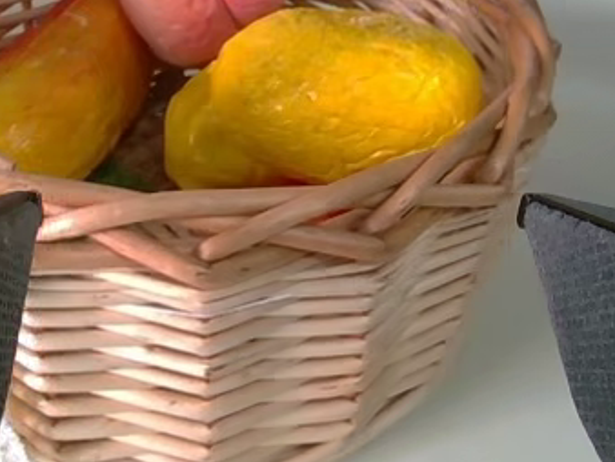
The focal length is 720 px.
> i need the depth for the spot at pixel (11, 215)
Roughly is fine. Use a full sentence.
The distance between the lens and the spot at pixel (11, 215) is 92mm.
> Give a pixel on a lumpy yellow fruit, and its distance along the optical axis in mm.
(337, 91), 187mm
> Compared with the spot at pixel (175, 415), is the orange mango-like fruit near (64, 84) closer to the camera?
no
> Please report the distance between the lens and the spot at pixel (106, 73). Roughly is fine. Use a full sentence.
The camera is separated from the spot at pixel (106, 73) by 245mm.
